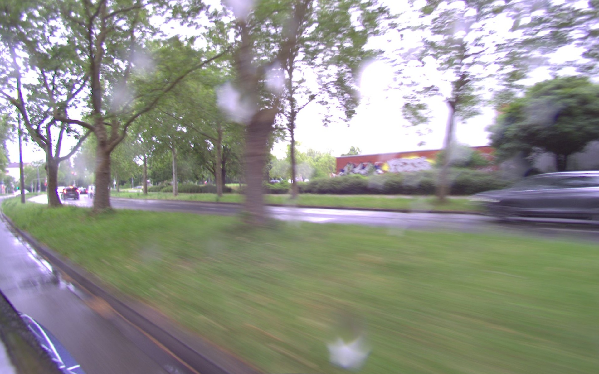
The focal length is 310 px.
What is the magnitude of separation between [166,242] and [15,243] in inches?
287

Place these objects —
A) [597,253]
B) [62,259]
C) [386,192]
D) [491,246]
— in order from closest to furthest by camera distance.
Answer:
[597,253]
[491,246]
[62,259]
[386,192]

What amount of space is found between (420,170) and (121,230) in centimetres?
2703

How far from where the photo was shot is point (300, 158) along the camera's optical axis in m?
62.9

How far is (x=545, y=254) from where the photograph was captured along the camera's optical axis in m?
5.46

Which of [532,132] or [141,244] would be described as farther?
[532,132]

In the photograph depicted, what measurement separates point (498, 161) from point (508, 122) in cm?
274

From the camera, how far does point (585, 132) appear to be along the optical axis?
1740 centimetres

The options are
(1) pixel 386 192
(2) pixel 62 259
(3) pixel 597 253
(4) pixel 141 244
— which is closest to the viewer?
(3) pixel 597 253

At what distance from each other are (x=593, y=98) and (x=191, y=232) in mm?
22571

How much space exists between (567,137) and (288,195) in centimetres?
2299

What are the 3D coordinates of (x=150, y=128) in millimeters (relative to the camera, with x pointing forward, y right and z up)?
(31376, -14554, 5633)

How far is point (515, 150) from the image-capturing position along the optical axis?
1987cm

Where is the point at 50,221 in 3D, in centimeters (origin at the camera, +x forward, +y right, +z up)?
(1652, -1296, -185)

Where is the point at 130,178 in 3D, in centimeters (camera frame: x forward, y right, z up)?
(6071, -3209, 139)

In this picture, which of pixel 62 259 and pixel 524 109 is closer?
pixel 62 259

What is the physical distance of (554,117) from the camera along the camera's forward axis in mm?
18413

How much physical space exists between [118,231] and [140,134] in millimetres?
23337

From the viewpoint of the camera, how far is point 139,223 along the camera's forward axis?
1393cm

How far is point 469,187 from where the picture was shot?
21.4 metres

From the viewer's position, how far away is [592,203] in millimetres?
9019

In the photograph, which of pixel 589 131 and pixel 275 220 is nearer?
pixel 275 220

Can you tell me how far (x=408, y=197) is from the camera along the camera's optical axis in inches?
953
